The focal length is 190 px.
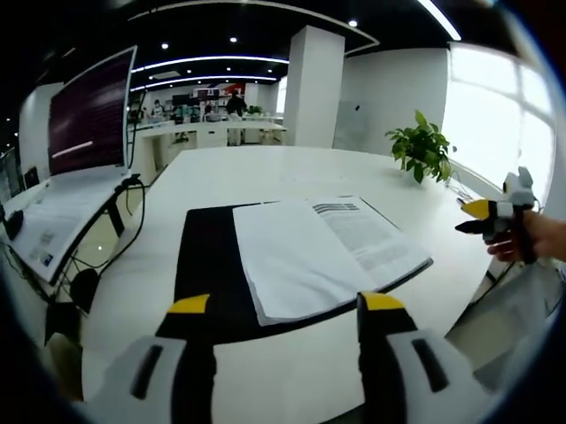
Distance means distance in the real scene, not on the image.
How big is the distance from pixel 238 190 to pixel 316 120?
8.959 feet

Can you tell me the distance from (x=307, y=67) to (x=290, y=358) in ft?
10.354

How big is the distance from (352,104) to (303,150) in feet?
9.589

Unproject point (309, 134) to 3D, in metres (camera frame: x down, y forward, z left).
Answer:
(-1.259, 2.842, -0.431)

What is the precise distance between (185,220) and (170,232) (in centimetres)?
4.9

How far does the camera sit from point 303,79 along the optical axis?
2.297 m

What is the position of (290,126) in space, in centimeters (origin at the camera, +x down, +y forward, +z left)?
(-142.1, 285.5, -11.4)

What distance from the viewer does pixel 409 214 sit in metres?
0.490

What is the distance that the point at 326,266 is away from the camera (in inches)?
11.39

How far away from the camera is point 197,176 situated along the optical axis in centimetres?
60.1

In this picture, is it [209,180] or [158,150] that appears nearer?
[209,180]

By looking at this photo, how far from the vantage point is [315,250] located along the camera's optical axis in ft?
1.065

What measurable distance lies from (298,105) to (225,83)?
4806mm

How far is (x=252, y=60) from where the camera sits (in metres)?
4.450

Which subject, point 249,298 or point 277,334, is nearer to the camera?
point 277,334

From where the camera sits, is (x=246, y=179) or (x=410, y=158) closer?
(x=246, y=179)

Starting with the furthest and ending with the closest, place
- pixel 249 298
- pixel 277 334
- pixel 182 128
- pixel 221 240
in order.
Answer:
pixel 182 128 → pixel 221 240 → pixel 249 298 → pixel 277 334

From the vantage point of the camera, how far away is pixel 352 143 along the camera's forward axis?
3278 mm

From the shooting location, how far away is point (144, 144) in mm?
1852

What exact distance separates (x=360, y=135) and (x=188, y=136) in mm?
4641

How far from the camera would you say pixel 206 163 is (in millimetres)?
735

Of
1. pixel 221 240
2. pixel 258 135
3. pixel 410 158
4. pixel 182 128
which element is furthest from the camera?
pixel 258 135

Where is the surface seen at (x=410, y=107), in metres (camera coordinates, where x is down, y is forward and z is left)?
(-1.567, 1.973, -1.903)
